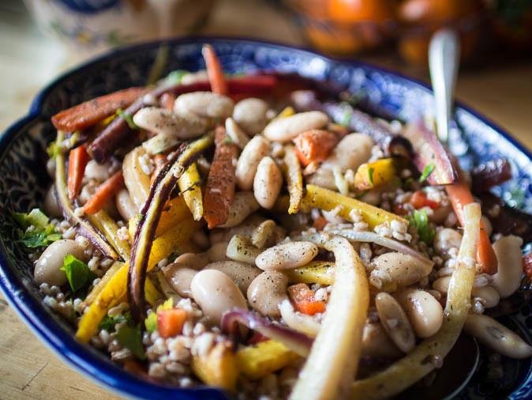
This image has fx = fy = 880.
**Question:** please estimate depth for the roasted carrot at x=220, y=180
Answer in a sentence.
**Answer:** The camera is separated from the roasted carrot at x=220, y=180 by 13.0 in.

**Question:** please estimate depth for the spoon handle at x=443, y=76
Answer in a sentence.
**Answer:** The camera is separated from the spoon handle at x=443, y=76 by 16.4 in.

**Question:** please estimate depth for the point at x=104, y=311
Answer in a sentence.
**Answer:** The camera is separated from the point at x=104, y=311 by 11.7 in.

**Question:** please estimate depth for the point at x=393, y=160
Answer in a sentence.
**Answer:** The camera is separated from the point at x=393, y=160 by 14.0 in.

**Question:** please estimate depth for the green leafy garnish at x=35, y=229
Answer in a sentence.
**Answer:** The camera is separated from the green leafy garnish at x=35, y=229 by 13.0 in.

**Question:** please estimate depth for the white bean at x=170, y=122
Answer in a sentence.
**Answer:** The camera is separated from the white bean at x=170, y=122 by 13.5 in.

